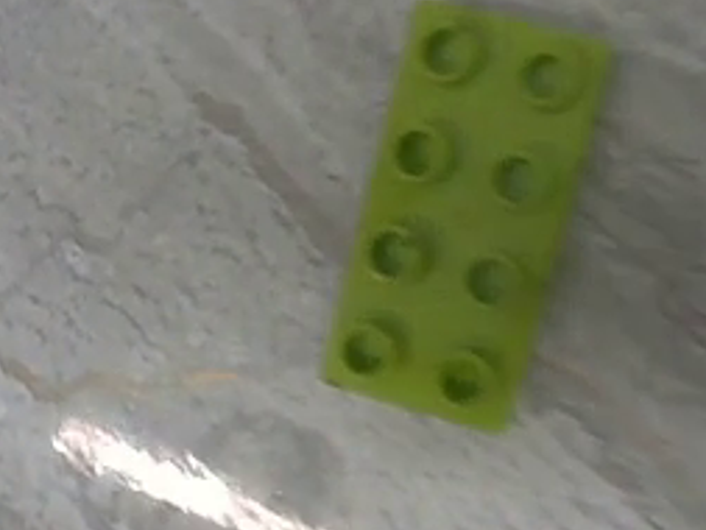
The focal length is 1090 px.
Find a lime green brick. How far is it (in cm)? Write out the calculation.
Location: (500, 93)
Edge pixels: (417, 409), (516, 19)
Size in pixels = √((516 - 417)² + (409 - 19)²) = 402 px
True size ≈ 6.3 cm
Distance from the camera = focal length × true size / size in pixels = 1090 × 6.3 / 402 = 17.1 cm
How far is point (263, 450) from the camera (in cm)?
19.0
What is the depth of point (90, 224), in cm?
19.3
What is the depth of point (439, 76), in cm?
16.8
